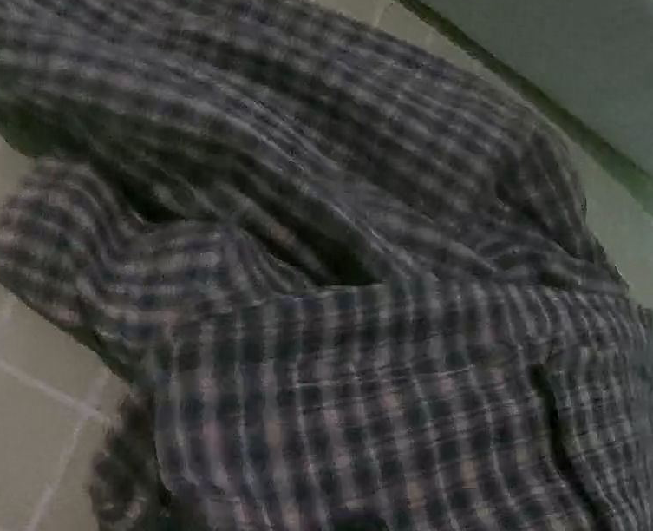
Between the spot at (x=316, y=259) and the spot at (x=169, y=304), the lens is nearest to the spot at (x=169, y=304).
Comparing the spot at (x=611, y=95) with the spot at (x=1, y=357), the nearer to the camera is the spot at (x=1, y=357).
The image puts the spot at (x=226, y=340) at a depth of 17.9 cm.
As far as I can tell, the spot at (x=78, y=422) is 18.1 cm from the camera.
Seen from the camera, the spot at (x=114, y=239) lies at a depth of 21.0 cm.
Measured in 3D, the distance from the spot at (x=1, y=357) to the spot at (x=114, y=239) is 5.6 cm.
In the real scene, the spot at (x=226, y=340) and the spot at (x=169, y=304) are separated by 2.8 cm, point to point.
